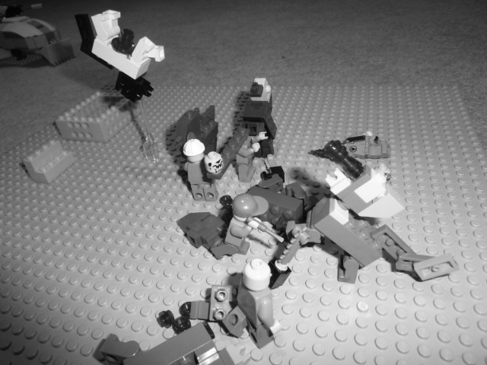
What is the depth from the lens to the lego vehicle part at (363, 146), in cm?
25.4
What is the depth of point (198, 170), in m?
0.216
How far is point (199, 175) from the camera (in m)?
0.216
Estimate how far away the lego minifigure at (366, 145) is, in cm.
25.4
